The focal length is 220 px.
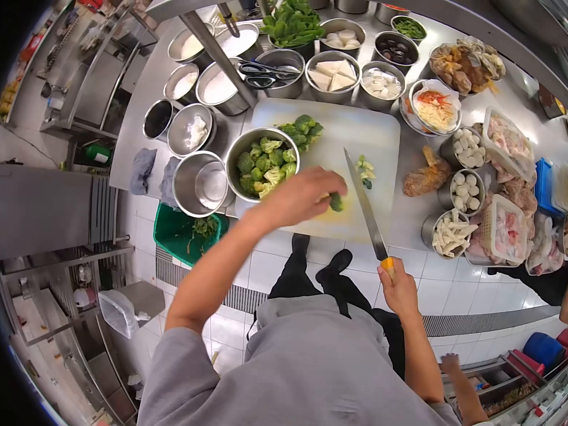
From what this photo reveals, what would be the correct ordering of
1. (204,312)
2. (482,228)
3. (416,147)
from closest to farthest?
(204,312) < (482,228) < (416,147)

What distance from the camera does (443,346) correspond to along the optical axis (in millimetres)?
1145

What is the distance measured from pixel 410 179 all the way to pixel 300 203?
33.9 cm

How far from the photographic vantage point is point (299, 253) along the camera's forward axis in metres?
1.274

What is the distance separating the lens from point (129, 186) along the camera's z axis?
0.649 metres

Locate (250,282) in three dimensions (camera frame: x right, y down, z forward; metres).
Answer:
(-0.238, 0.471, 1.420)

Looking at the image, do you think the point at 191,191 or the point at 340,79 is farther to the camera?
the point at 191,191

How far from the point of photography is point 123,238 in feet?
5.154

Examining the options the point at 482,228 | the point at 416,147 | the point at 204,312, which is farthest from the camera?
the point at 416,147

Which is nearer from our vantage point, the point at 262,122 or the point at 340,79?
the point at 340,79

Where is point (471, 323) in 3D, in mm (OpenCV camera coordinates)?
(1509, 951, 1129)

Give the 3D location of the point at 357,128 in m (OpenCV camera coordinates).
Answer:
(0.180, -0.213, 0.499)

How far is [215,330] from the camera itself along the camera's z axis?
1527 millimetres

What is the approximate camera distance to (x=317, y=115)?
0.528m

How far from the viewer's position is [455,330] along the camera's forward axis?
3.757 ft

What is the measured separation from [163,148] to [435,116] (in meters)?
0.812

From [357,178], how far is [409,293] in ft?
0.965

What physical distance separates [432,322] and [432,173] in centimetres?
141.6

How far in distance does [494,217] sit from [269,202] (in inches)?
20.64

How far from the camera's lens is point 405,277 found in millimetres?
402

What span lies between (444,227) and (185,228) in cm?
124.0

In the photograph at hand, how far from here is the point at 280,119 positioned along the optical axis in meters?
0.533
